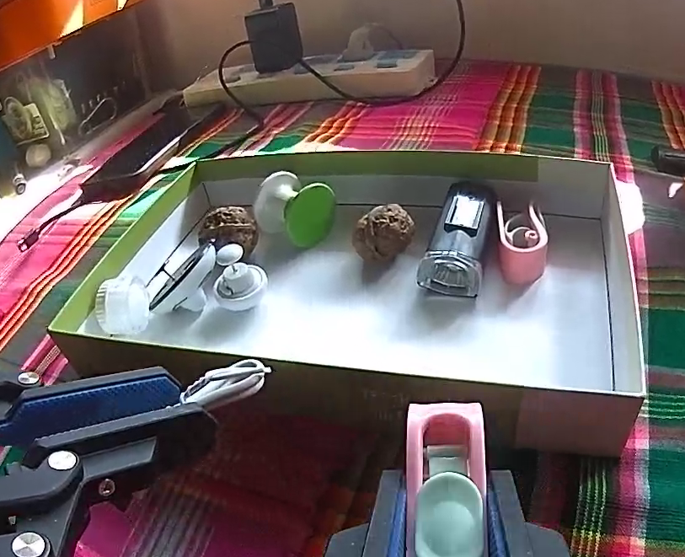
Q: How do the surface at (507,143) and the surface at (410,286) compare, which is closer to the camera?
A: the surface at (410,286)
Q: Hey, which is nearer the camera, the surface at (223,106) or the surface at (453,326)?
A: the surface at (453,326)
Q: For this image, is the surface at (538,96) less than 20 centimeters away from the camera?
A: no
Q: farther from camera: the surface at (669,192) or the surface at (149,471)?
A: the surface at (669,192)
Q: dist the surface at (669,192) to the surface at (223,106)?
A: 40.8 centimeters
